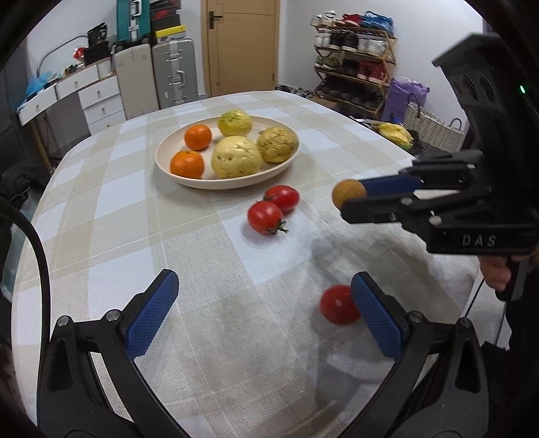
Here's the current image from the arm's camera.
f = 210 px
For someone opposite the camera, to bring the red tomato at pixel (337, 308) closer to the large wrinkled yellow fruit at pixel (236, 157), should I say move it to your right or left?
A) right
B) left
A
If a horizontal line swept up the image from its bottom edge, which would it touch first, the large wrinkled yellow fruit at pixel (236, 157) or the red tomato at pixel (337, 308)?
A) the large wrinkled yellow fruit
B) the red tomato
B
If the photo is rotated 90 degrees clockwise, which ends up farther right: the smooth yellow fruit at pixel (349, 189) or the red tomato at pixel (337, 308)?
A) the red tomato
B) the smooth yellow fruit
B
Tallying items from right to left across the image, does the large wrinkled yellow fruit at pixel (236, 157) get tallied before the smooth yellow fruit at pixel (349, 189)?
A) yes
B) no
B
